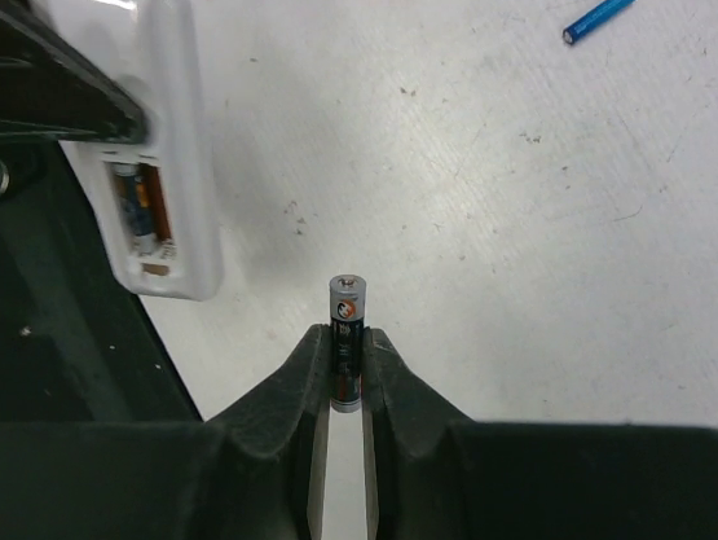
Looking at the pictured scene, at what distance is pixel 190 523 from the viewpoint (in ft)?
0.101

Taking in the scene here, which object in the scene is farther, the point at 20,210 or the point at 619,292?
the point at 20,210

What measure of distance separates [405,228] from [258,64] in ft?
0.461

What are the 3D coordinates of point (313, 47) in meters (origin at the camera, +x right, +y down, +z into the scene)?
(-0.028, -0.139, 0.318)

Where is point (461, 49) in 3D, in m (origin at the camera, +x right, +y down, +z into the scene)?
(0.062, -0.133, 0.307)

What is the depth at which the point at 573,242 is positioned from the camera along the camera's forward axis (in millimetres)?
300

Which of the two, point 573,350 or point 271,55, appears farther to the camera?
point 271,55

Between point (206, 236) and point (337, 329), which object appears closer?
point (337, 329)

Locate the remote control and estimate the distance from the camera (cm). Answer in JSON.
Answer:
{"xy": [139, 95], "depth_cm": 16.4}

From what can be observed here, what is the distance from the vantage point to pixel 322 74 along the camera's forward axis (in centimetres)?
31.8

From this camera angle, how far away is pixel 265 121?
0.322 m

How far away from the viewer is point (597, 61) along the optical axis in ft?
0.978

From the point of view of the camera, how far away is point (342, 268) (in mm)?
317

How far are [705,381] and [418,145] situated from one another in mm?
216

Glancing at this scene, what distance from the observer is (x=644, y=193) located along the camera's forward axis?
0.295 metres

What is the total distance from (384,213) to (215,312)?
126 mm

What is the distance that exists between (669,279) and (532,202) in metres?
0.090

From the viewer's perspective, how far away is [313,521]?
2.93 inches
